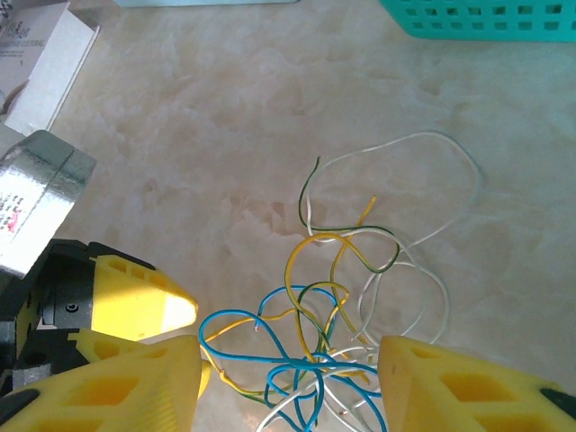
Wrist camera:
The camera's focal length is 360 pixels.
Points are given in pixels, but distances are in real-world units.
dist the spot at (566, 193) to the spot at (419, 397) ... 6 inches
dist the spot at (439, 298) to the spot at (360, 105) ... 5 inches
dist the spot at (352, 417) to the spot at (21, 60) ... 20 inches
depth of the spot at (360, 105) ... 9 inches
